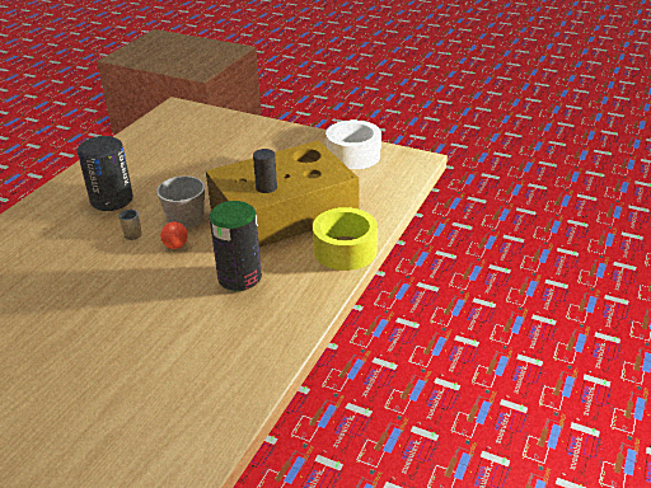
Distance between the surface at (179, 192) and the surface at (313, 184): 23.8 cm
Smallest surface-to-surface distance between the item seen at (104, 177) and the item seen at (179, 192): 7.3 cm
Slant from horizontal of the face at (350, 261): 90 deg
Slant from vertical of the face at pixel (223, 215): 89 deg
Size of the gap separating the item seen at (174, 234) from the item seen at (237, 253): 8.4 cm
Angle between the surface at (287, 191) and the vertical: 89 deg
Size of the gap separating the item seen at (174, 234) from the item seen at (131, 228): 4.6 cm
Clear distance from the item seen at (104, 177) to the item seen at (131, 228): 6.6 cm
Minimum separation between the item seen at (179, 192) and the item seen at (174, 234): 2.4 cm
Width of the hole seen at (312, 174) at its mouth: 2.9 cm
